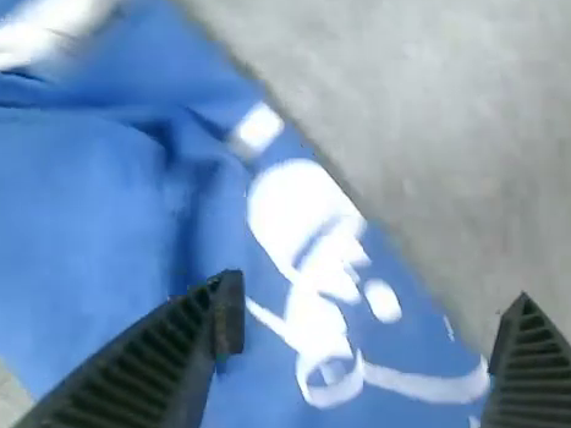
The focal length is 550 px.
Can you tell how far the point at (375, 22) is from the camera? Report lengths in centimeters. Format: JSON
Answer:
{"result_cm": 18.3}
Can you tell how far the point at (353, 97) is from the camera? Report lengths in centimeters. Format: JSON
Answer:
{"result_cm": 19.0}
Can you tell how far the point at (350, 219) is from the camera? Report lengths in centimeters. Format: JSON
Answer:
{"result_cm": 20.2}
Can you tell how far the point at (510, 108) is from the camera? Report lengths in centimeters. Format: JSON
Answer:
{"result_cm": 19.7}
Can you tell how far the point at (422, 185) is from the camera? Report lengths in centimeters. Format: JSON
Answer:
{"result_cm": 20.2}
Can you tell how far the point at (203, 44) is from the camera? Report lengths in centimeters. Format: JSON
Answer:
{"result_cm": 17.8}
